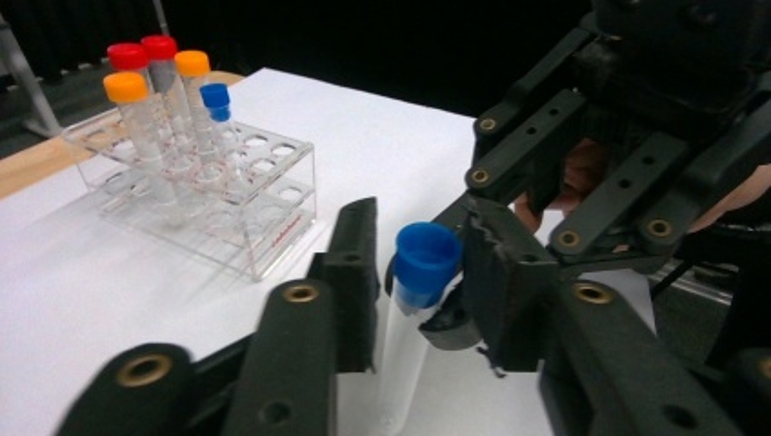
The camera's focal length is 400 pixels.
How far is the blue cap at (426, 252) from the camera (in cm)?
10.8
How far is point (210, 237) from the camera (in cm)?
30.1
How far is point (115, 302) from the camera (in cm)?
25.4
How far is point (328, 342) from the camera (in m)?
0.06
